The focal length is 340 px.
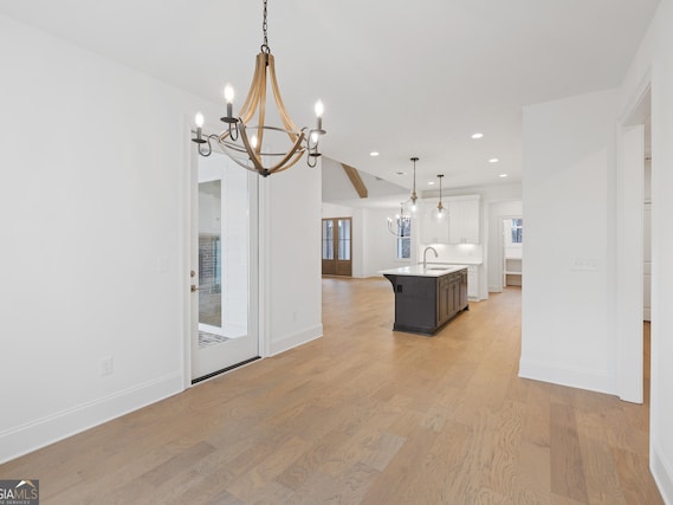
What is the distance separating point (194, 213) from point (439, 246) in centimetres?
671

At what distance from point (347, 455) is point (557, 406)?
6.15ft

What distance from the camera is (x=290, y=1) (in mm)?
1979

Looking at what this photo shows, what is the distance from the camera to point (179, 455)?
215cm

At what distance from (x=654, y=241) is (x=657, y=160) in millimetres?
478

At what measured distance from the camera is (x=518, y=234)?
10889mm

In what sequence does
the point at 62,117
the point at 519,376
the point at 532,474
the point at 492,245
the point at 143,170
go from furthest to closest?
the point at 492,245
the point at 519,376
the point at 143,170
the point at 62,117
the point at 532,474

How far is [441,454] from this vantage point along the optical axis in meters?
2.14

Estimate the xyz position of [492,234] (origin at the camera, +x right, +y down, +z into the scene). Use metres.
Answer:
(4.35, -0.49, 9.39)

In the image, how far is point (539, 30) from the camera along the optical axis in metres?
2.22

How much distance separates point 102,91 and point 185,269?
1502 mm

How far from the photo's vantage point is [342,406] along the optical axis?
9.13 feet

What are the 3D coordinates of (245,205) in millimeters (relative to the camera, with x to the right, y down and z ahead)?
(-1017, -530, 3828)

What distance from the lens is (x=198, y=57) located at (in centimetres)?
258

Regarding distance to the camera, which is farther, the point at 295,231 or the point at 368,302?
the point at 368,302

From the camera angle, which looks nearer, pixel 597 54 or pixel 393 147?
pixel 597 54

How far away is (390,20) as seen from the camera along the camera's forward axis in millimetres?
2130

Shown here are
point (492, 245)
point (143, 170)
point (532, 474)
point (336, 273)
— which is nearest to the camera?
point (532, 474)

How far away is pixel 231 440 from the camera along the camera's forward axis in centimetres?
232

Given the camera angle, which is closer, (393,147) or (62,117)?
(62,117)

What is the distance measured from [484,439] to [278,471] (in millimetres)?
1379

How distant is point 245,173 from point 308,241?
49.1 inches

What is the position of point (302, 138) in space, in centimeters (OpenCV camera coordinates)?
(-16, -52, 156)
